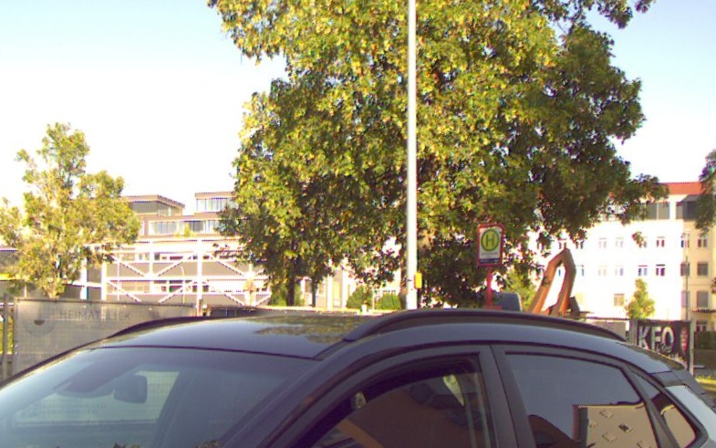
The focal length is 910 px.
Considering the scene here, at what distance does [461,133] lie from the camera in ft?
54.4

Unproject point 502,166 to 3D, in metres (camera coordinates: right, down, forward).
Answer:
(2.33, -0.89, 16.14)

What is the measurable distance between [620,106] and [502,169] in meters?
2.25

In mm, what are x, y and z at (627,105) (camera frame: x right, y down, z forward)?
(4404, -1850, 16589)

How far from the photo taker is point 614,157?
18103 millimetres

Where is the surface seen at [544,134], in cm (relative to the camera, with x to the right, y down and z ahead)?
(298, -136, 1599)

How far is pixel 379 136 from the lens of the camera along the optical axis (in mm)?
17596

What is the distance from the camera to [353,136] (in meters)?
16.8

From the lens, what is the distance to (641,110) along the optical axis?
1649cm

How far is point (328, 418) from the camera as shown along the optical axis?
3622 mm

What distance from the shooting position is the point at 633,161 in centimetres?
1806

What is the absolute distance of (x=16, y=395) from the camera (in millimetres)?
2344

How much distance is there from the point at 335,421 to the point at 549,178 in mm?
15721

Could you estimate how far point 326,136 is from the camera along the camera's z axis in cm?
1680

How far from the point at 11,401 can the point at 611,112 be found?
578 inches
